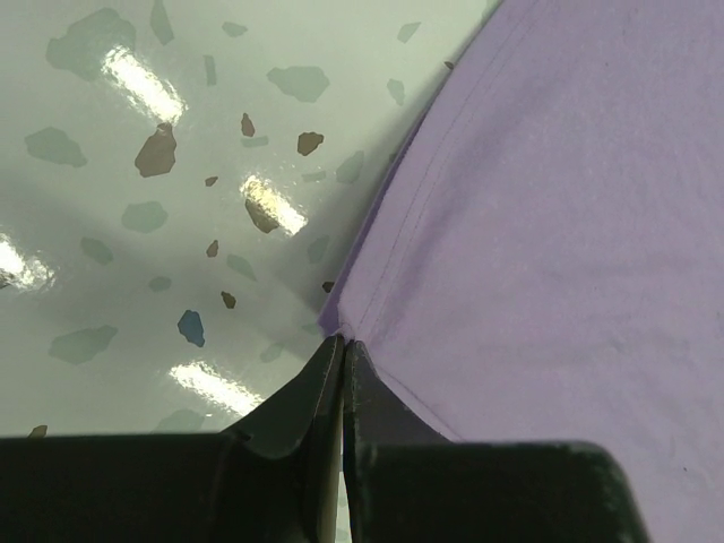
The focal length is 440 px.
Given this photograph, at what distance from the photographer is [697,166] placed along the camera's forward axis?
0.969 feet

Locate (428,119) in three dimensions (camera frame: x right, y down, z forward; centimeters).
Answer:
(2.7, -7.2, 20.3)

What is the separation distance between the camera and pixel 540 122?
229mm

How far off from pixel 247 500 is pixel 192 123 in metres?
0.15

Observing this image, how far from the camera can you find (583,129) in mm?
242

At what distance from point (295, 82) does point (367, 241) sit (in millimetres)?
73

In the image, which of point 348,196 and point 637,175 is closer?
point 348,196

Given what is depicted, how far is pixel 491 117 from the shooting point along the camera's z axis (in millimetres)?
216

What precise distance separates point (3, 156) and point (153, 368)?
8.7 cm

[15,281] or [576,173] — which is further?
[576,173]

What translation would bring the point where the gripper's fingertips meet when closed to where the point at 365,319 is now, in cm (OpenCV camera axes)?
(0.7, -0.4, 5.9)

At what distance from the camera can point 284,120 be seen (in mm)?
176

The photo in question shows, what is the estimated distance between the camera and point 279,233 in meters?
0.18

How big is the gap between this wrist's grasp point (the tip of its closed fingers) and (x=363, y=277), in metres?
0.06

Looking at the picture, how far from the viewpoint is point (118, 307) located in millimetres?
162

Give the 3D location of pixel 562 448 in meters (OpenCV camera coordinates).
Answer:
(0.015, 0.013, 0.033)

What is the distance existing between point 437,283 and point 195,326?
0.372 ft

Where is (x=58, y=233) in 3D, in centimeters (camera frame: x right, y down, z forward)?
(-10.7, -1.4, 15.0)

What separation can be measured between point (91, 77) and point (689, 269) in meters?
0.38

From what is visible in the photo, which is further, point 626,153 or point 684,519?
point 684,519

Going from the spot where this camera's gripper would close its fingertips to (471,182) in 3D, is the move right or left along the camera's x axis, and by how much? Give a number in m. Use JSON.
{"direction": "right", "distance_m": 0.058}

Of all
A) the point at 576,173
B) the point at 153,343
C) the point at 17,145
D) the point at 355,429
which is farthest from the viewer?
the point at 576,173

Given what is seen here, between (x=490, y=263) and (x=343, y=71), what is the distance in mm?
118

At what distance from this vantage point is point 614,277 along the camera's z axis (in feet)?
0.93

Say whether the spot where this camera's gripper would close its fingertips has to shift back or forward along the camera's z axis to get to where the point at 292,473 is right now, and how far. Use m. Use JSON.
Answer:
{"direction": "back", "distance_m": 0.103}

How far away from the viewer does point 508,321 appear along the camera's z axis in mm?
244

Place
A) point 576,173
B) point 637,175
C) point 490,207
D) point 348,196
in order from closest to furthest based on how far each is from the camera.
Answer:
point 348,196
point 490,207
point 576,173
point 637,175
